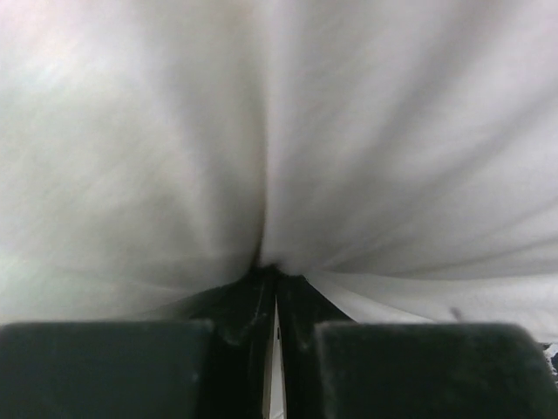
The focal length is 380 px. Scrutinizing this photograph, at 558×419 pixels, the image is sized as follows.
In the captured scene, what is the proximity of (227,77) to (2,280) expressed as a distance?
93 millimetres

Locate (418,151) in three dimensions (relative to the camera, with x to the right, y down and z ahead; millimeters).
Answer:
(39, -16, 106)

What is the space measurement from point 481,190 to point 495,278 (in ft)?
0.15

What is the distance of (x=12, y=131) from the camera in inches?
3.80

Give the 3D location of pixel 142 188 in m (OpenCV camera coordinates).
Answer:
(-0.037, -0.006, 0.103)

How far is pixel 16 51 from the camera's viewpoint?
0.09 m

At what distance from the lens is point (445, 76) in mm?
96

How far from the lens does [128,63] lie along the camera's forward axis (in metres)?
0.09

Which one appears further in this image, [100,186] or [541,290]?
[541,290]

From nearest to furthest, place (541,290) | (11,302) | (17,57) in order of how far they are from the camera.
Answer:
(17,57)
(11,302)
(541,290)

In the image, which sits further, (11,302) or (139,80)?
(11,302)

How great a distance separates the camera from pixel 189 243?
113mm

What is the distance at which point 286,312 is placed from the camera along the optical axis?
0.09 meters

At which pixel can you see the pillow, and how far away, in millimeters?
(397, 131), 101 millimeters

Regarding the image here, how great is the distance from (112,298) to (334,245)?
0.07 m

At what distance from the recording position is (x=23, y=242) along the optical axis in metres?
0.11

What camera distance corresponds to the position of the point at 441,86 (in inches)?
3.82

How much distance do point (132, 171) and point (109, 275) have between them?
0.125ft
